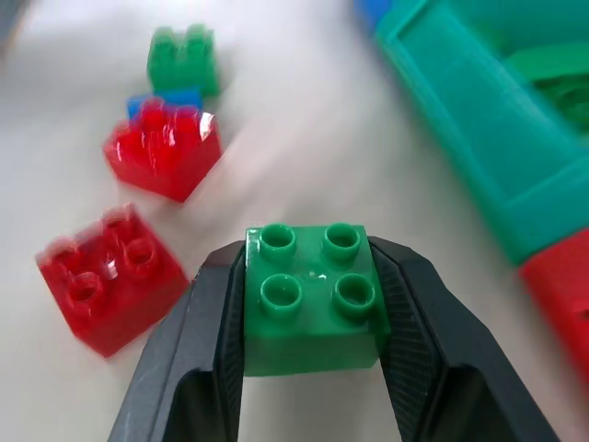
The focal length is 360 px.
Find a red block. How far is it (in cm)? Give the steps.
Position in the image: (113, 280)
Edges: (78, 233), (147, 328)
Size in pixels = √((147 - 78)² + (328 - 233)²) = 117 px
Actual size ≈ 3.6 cm
Distance = focal length · actual size / size in pixels = 360 · 3.6 / 117 = 11.1 cm
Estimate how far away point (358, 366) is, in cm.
8.6
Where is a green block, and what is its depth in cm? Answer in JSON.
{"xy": [316, 312], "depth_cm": 7.8}
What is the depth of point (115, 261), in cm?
10.5
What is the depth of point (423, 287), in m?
0.069
